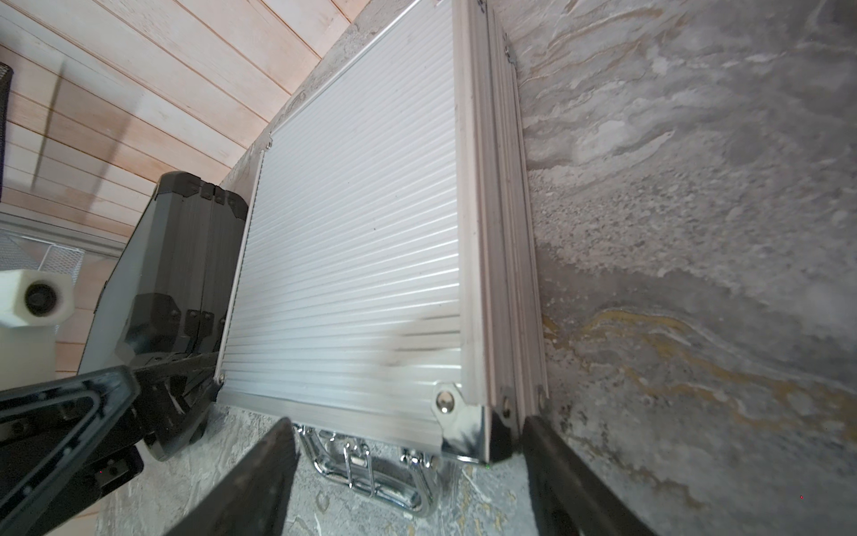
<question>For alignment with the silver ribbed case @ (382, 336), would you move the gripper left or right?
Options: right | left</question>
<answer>left</answer>
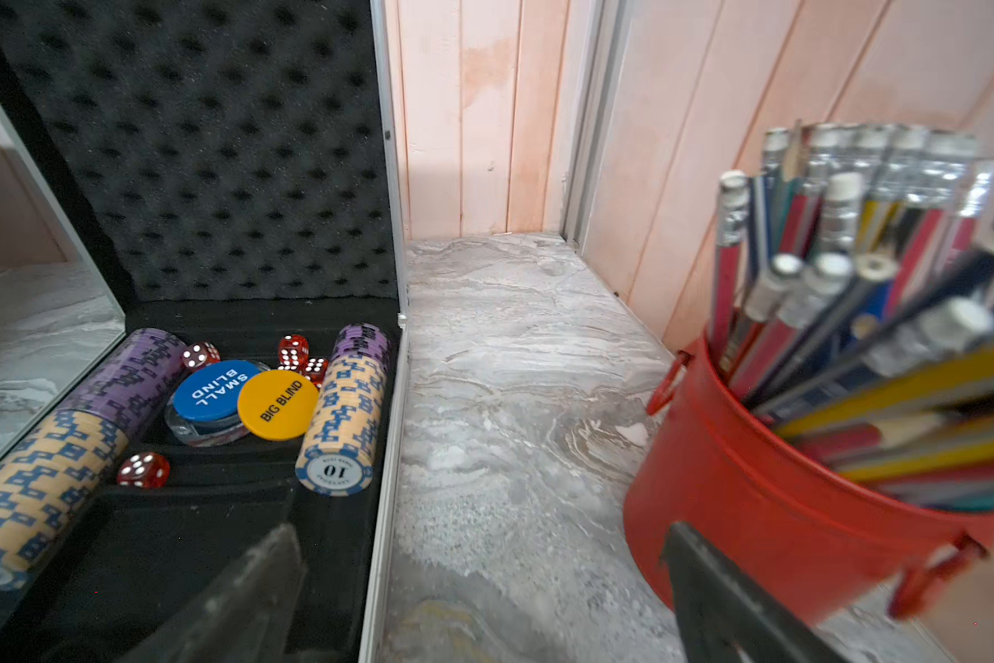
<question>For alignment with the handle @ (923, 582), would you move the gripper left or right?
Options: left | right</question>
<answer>right</answer>
